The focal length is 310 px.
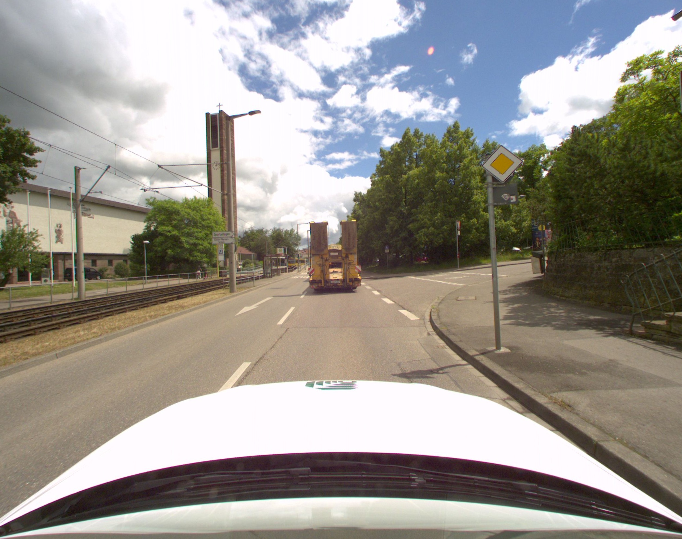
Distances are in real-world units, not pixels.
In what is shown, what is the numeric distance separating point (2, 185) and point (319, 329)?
816 inches

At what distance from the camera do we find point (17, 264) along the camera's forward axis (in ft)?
70.4

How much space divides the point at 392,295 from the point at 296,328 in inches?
273

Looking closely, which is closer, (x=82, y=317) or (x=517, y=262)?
(x=82, y=317)

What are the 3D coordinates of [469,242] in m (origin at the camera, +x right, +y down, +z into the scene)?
(10.88, -2.31, 27.28)

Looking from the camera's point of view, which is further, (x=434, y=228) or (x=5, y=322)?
(x=434, y=228)

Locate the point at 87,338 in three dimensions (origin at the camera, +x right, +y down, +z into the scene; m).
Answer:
(-5.31, 1.42, 6.36)

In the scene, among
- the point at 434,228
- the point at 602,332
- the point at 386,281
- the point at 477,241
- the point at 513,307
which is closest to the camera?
the point at 602,332

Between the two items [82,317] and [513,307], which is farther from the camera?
[82,317]

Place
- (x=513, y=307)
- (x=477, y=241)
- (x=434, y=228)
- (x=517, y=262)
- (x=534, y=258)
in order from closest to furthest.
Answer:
(x=513, y=307) → (x=534, y=258) → (x=517, y=262) → (x=434, y=228) → (x=477, y=241)

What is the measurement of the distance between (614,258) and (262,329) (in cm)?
831

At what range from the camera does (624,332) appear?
5.51 metres

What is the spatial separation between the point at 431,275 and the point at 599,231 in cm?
1479

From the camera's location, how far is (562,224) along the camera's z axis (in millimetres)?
9670

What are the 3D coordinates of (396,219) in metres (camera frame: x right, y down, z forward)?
(5.54, -4.92, 31.89)

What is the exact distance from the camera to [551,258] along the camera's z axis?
10550 millimetres

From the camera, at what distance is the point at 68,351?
5285mm

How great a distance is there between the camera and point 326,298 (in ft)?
43.0

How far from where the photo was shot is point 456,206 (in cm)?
2829

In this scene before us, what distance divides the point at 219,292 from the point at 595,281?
1660 cm

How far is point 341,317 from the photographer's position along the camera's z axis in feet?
27.9

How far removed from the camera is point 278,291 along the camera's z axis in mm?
17369

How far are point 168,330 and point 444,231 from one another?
23.7 metres
